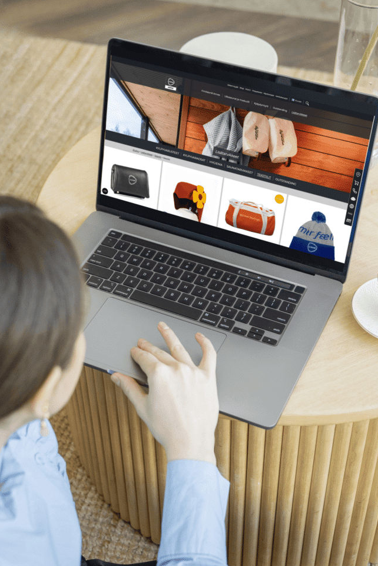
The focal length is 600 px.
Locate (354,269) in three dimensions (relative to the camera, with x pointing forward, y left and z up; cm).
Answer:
(108, -30, 2)

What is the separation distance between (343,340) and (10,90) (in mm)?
2273

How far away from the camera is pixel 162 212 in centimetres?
111

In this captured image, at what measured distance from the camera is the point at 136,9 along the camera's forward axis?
341 cm

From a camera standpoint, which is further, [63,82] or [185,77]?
[63,82]

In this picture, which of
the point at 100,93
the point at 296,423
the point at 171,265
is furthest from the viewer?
the point at 100,93

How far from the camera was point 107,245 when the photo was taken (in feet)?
3.58

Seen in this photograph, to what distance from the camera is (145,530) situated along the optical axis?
1342mm

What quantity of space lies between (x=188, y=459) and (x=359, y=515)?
0.52 m

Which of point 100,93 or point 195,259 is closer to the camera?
point 195,259

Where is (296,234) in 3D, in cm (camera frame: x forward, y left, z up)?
(102, -18, 8)

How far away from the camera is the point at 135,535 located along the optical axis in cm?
138

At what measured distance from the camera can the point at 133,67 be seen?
1.03 m

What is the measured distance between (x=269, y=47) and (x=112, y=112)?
439 millimetres

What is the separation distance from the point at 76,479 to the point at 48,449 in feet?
2.17

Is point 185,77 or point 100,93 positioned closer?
point 185,77

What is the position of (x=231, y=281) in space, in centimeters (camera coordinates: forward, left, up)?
(102, -7, 0)

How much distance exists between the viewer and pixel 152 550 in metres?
1.36

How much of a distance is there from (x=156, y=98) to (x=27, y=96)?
187 centimetres

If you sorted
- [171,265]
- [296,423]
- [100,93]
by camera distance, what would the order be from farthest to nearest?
1. [100,93]
2. [171,265]
3. [296,423]

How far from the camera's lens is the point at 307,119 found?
0.95 meters

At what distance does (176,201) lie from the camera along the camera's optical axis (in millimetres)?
1088

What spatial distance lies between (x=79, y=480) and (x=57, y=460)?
2.12 feet
